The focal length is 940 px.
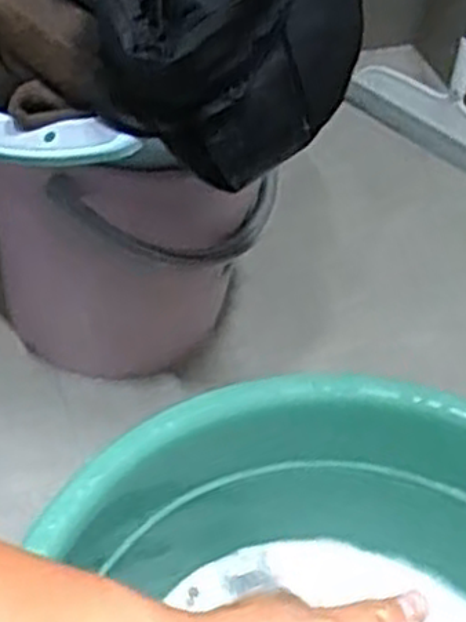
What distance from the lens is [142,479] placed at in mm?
735

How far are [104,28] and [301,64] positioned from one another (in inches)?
5.31

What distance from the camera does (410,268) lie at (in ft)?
3.891

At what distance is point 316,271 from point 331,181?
13.3 cm

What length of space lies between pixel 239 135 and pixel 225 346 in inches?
18.90

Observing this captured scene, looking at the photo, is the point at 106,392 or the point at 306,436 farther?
the point at 106,392

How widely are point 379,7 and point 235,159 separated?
1013mm

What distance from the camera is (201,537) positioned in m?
0.810

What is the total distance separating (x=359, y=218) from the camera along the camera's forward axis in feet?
3.919

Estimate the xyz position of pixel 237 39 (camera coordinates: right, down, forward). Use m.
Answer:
(0.003, -0.168, 0.571)

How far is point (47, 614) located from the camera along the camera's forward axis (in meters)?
0.355

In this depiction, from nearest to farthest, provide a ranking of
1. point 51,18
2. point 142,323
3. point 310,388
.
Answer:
point 51,18, point 310,388, point 142,323

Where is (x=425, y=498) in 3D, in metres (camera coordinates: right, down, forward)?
(0.159, 0.154, 0.815)

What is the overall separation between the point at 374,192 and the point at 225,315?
0.288m

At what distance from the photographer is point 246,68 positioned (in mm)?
592

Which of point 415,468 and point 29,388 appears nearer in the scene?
point 415,468

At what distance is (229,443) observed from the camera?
2.515ft

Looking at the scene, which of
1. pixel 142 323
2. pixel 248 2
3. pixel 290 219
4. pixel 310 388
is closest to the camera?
pixel 248 2

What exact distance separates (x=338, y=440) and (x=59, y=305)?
304mm

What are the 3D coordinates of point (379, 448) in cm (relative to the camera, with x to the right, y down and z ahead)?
(11.9, 11.1, 79.4)

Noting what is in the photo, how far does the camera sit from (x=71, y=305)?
0.920 meters

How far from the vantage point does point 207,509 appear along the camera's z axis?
0.798m

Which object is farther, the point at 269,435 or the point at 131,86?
the point at 269,435
